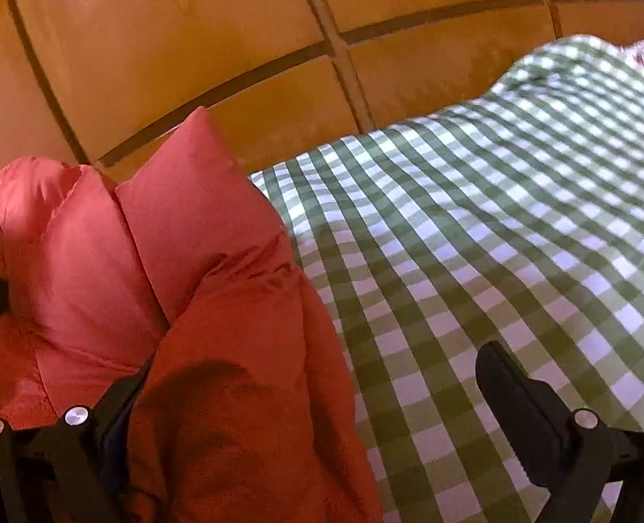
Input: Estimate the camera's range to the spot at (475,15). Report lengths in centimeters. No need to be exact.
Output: Estimated at 37 centimeters.
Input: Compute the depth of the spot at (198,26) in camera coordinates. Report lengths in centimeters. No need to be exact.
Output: The depth is 32 centimeters.
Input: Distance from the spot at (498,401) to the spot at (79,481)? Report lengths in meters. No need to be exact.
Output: Approximately 0.11 meters.
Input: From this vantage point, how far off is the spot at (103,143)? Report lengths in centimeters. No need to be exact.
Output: About 38 centimeters from the camera.
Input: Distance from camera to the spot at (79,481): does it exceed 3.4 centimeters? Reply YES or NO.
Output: YES
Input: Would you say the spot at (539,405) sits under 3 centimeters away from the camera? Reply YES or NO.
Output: NO
